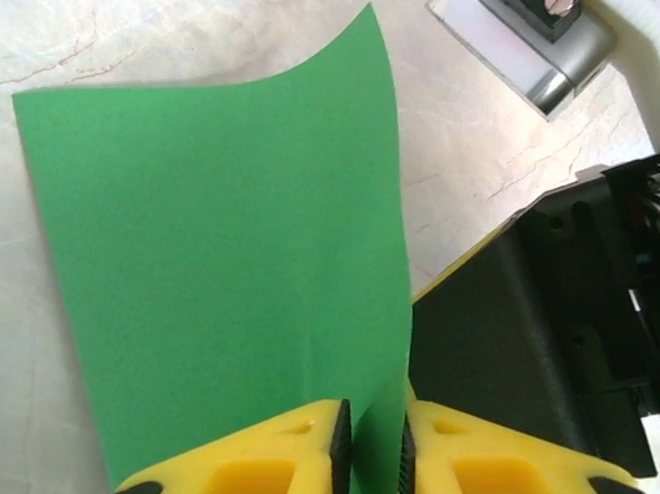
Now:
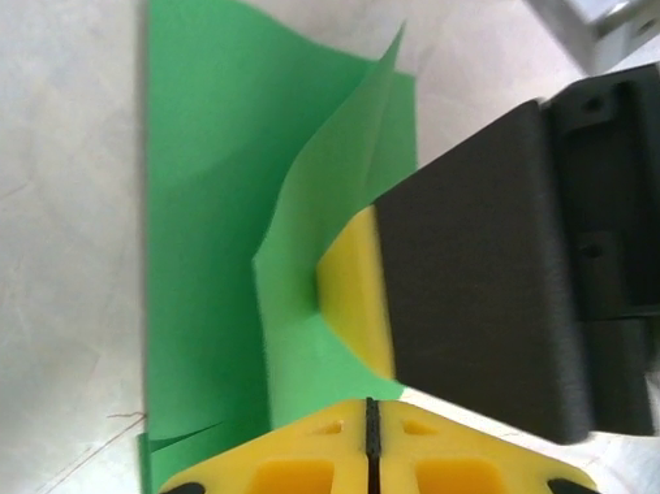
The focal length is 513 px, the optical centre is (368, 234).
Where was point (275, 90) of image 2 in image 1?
[170, 155]
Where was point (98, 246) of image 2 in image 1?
[3, 374]
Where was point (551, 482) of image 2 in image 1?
on the gripper
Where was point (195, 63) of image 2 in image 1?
[71, 153]
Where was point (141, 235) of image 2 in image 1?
[50, 348]
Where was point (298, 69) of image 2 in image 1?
[192, 126]
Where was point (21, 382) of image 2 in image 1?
out of view
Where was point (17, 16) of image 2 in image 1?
out of view
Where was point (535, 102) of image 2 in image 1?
moved
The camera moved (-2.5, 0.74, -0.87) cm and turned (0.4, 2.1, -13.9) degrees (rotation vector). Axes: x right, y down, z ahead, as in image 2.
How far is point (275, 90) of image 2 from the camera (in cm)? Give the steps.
In image 1: (170, 155)
Lens distortion: small
With the camera's turn undone = (170, 155) rotated by (-0.4, -2.1, 13.9) degrees = (173, 109)
Disparity in x = 173 - 275 = -102 px
Pixels from centre = 173 - 368 = -195 px
Depth = (focal length × move right - pixels from centre × move ahead) / disparity = (513 × (-2.5) - (-195) × (-0.87)) / (-102) = (-1282.5 - 169.65) / (-102) = -1452.15 / (-102) = 14.2 cm
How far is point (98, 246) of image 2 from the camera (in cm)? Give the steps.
In image 1: (3, 374)
Lens distortion: small
With the camera's turn undone = (3, 374) rotated by (-0.4, -2.1, 13.9) degrees = (-51, 285)
Disparity in x = -51 - 98 = -149 px
Pixels from centre = -51 - 368 = -419 px
Depth = (focal length × move right - pixels from centre × move ahead) / disparity = (513 × (-2.5) - (-419) × (-0.87)) / (-149) = (-1282.5 - 364.53) / (-149) = -1647.03 / (-149) = 11.1 cm
